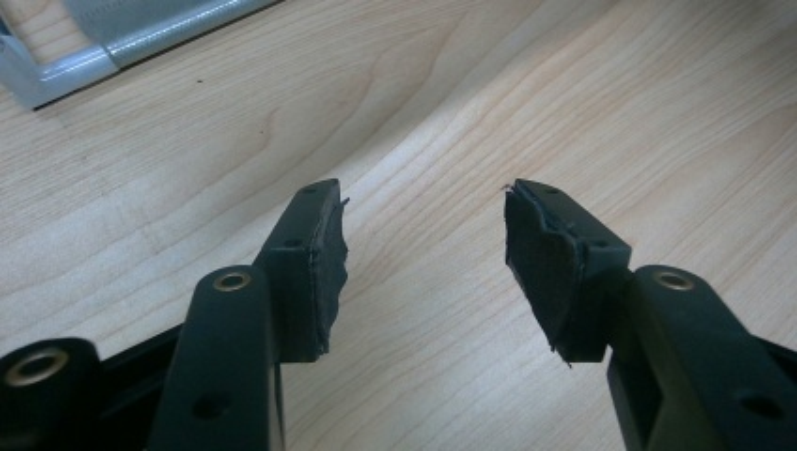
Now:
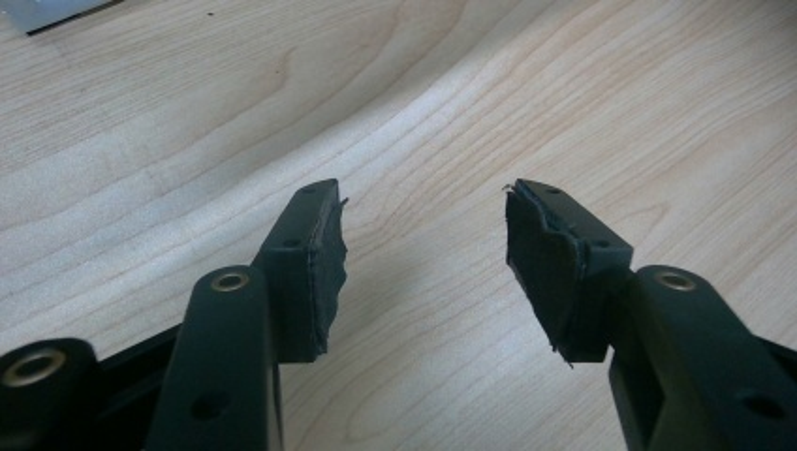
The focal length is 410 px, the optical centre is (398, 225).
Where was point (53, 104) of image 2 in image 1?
[56, 173]
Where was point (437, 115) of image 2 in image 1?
[411, 165]
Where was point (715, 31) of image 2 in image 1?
[673, 71]
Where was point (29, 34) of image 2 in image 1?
[35, 109]
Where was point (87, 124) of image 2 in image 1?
[87, 190]
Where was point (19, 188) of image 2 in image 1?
[26, 253]
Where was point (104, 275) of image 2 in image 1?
[104, 331]
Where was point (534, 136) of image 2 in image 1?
[504, 180]
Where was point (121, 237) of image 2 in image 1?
[119, 295]
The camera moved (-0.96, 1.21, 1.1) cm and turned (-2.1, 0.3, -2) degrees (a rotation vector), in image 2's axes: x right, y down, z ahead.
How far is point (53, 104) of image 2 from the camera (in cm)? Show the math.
In image 1: (56, 173)
Lens distortion: small
Corrected for the turn = (56, 173) rotated by (2.1, -0.3, 2) degrees = (53, 145)
Parallax in y = 145 - 104 = 41 px
Pixels from centre = 145 - 225 = -80 px
Depth = (focal length * move down - pixels from centre * move ahead) / parallax = (410 * 1.21 - (-80) * 1.1) / 41 = (496.1 - (-88)) / 41 = 584.1 / 41 = 14.2 cm
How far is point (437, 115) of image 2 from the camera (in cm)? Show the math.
In image 1: (411, 165)
Lens distortion: small
Corrected for the turn = (411, 165) rotated by (2.1, -0.3, 2) degrees = (411, 150)
Parallax in y = 150 - 115 = 35 px
Pixels from centre = 150 - 225 = -75 px
Depth = (focal length * move down - pixels from centre * move ahead) / parallax = (410 * 1.21 - (-75) * 1.1) / 35 = (496.1 - (-82.5)) / 35 = 578.6 / 35 = 16.5 cm
